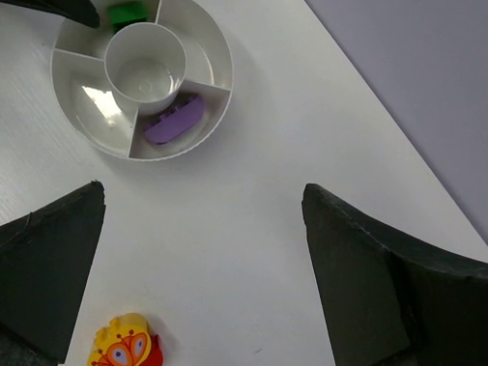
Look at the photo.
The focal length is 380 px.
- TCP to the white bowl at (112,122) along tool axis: 0.173 meters
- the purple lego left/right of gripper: left
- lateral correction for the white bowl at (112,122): left
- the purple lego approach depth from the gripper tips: 0.161 meters
